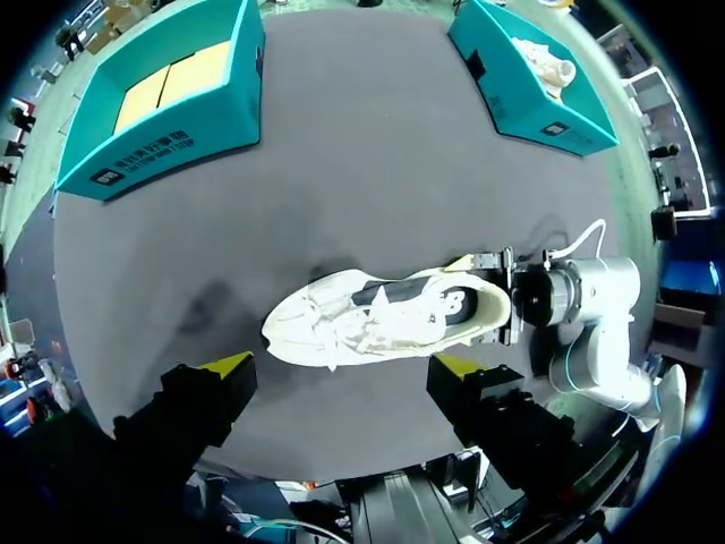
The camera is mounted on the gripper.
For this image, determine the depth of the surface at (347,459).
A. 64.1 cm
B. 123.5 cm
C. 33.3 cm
C. 33.3 cm
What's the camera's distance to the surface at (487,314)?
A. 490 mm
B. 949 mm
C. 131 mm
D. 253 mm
D. 253 mm
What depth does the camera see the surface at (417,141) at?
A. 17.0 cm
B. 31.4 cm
B. 31.4 cm
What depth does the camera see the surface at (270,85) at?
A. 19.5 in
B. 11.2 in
B. 11.2 in
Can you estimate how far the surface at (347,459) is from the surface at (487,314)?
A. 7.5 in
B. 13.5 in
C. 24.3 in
B. 13.5 in
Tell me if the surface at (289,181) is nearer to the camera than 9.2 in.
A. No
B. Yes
A. No
